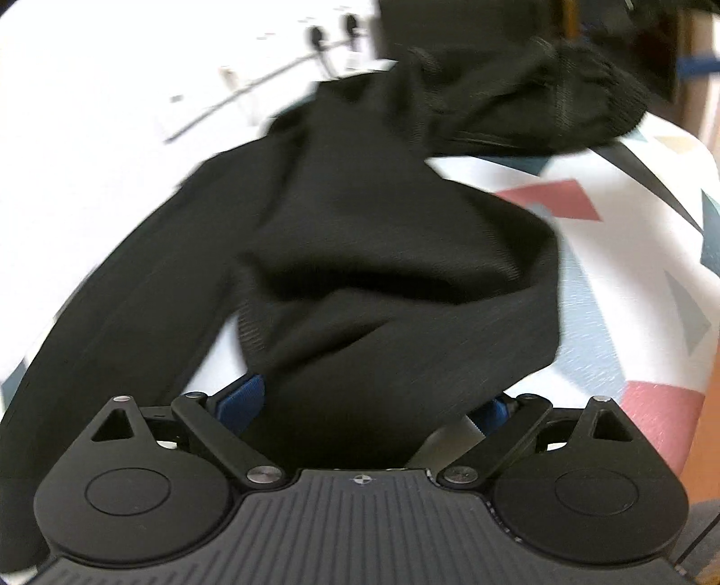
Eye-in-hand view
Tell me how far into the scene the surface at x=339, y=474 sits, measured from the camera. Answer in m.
0.059
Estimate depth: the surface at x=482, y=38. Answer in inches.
15.7
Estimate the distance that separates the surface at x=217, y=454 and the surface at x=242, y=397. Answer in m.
0.051
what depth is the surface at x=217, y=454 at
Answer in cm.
6.5
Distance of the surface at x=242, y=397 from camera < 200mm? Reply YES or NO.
YES
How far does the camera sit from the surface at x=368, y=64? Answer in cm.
45.0
